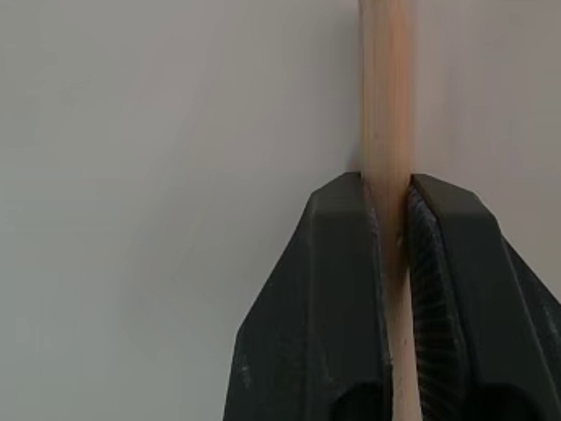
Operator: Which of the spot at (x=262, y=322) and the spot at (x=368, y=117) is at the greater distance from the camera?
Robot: the spot at (x=368, y=117)
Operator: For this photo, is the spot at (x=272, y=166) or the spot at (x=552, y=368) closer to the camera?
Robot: Looks like the spot at (x=552, y=368).
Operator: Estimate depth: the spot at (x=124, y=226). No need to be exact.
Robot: The depth is 10cm.
